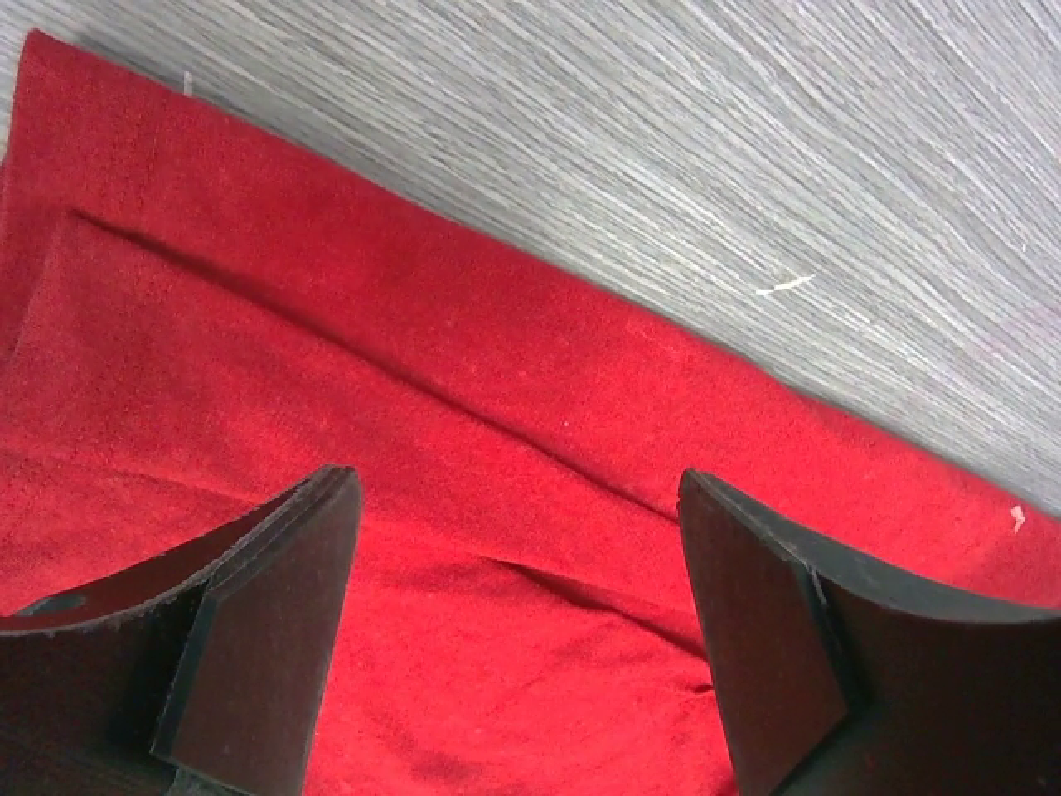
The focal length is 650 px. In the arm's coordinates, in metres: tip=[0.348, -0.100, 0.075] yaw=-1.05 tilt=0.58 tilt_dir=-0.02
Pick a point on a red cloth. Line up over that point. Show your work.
Red cloth: at (229, 315)
Spot straight below the gripper: (458, 393)
Offset right in the picture ≈ -0.060 m
Offset up in the picture ≈ 0.030 m
Picture right, in the arm's axes = (cos(yaw), sin(yaw)) = (cos(-1.05), sin(-1.05)) = (0.498, -0.867)
Picture up, in the arm's axes = (-sin(yaw), cos(yaw)) = (0.867, 0.498)
Move = offset right × picture right + offset up × picture up = -0.060 × (0.498, -0.867) + 0.030 × (0.867, 0.498) = (-0.004, 0.067) m
Target = tip + move = (0.348, -0.100) + (-0.004, 0.067) = (0.344, -0.033) m
Length of the move = √((-0.004)² + 0.067²) = 0.067 m
Lined up to begin with (within 0.02 m)? 0.067 ≥ 0.02, so no
